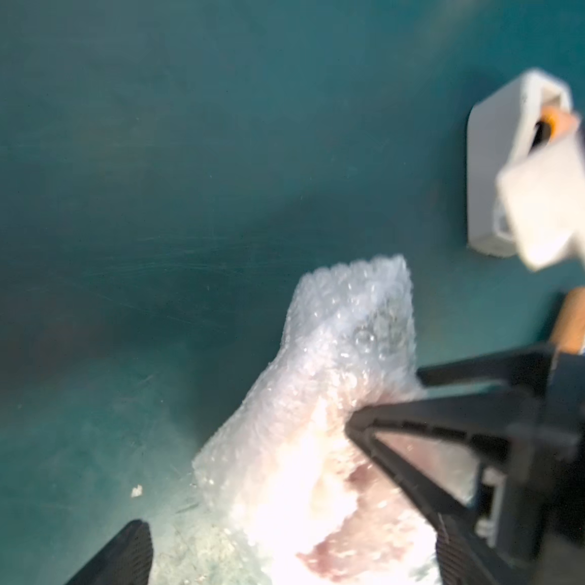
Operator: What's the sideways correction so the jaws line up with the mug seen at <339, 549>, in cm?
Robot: 2 centimeters to the right
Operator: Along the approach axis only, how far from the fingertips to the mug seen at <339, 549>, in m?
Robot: About 0.03 meters
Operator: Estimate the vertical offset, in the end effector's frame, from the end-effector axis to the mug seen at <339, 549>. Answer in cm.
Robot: 7 centimeters down
